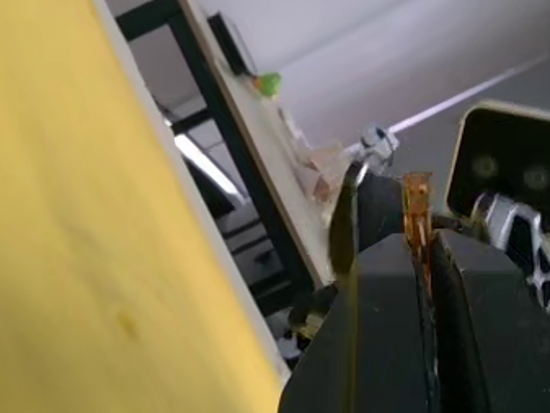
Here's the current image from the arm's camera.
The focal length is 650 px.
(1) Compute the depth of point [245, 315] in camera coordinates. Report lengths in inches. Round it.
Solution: Its depth is about 26 in.
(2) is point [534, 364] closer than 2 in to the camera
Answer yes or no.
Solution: no
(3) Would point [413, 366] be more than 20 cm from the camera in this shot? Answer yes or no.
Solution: no
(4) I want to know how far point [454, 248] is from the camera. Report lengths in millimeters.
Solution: Its depth is about 85 mm.
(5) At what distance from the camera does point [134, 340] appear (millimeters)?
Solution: 376 mm, roughly.
